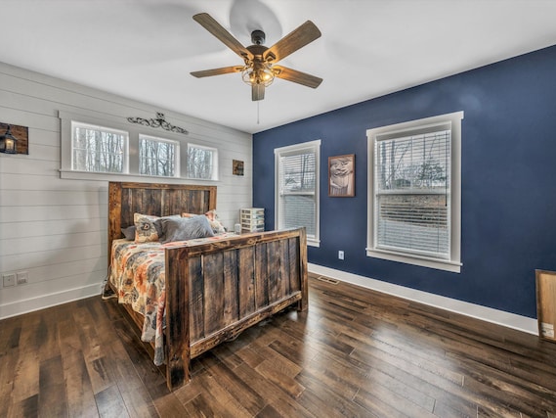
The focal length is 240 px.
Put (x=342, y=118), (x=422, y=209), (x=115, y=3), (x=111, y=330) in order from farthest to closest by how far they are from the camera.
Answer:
1. (x=342, y=118)
2. (x=422, y=209)
3. (x=111, y=330)
4. (x=115, y=3)

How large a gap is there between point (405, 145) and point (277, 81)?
1752mm

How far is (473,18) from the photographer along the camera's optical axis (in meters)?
1.77

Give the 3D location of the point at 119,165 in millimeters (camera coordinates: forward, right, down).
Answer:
(3258, -2158, -591)

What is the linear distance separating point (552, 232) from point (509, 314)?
0.86 metres

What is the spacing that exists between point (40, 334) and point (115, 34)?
107 inches

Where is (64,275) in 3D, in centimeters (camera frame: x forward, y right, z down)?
(281, -251, 78)

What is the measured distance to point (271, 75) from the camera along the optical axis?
2.05 m

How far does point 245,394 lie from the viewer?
1.53 meters

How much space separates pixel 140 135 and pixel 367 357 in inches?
149

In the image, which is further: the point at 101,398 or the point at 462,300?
the point at 462,300

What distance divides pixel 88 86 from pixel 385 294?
4515 millimetres

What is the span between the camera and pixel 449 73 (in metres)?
2.54

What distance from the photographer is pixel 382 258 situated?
10.3ft

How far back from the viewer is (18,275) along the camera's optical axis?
2531mm

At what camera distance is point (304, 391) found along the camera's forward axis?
5.06ft

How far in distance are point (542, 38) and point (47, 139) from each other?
16.1 ft

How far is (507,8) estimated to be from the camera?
1683 millimetres

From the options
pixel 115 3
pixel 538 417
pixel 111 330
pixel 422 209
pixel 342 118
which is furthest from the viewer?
pixel 342 118

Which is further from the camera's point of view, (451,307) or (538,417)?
(451,307)

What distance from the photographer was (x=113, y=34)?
6.62ft

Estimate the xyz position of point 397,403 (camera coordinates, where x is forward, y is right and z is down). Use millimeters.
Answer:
(1446, 730, 1187)

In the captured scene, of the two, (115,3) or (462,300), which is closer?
(115,3)
